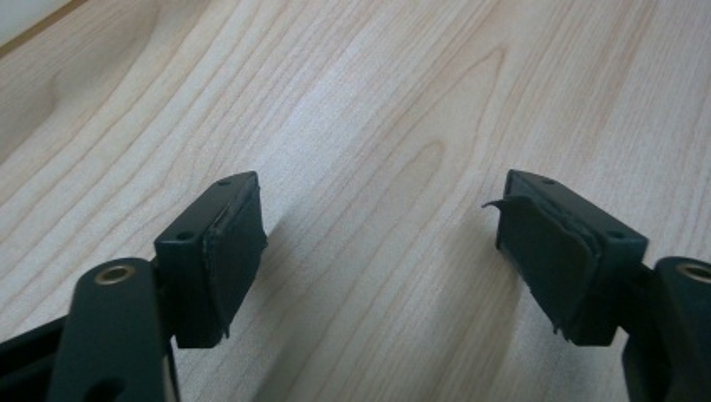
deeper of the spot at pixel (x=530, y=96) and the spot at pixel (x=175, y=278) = spot at pixel (x=530, y=96)
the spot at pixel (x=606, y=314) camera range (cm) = 6.5
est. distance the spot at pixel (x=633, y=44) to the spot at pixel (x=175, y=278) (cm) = 16.8
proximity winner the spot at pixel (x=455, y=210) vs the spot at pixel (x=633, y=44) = spot at pixel (x=455, y=210)
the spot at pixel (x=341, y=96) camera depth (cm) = 12.6
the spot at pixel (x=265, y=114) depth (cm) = 12.4
